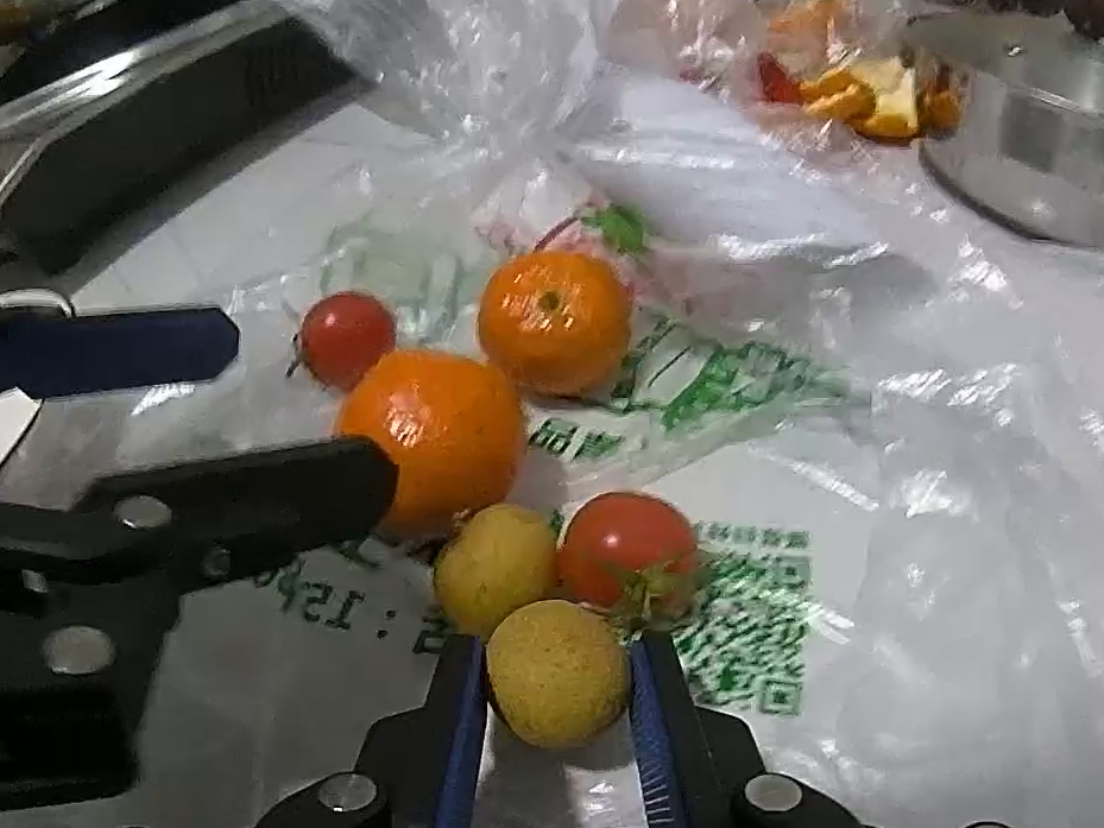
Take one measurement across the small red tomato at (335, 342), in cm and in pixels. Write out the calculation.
Actual size ≈ 2.8 cm
Opposite edges: (309, 369), (378, 301)
Size in pixels = sqrt((378 - 309)^2 + (369 - 301)^2) = 97 px
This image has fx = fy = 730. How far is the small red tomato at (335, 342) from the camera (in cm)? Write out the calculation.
Distance from the camera = focal length * actual size / size in pixels = 730 * 2.8 / 97 = 21.1 cm
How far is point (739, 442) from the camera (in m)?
0.18
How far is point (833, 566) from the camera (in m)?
0.15
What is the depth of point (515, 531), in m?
0.14
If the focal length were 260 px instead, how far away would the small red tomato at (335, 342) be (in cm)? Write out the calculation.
Distance from the camera = focal length * actual size / size in pixels = 260 * 2.8 / 97 = 7.5 cm
